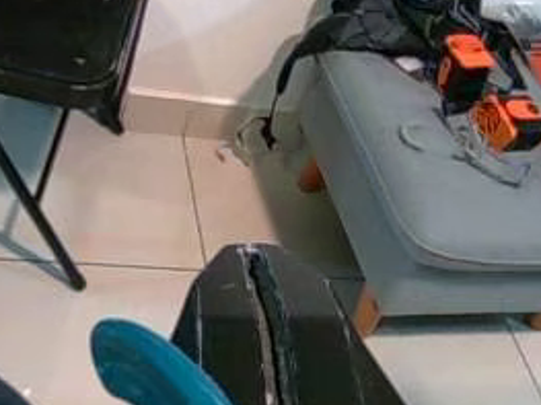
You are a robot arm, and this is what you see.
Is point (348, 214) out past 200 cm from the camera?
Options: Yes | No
No

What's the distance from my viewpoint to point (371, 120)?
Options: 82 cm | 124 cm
124 cm

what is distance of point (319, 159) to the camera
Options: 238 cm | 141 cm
141 cm

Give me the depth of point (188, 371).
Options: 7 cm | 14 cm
7 cm

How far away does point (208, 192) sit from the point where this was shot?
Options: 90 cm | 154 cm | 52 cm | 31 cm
154 cm

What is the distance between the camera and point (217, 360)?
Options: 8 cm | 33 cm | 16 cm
8 cm

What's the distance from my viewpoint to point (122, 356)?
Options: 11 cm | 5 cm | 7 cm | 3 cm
7 cm

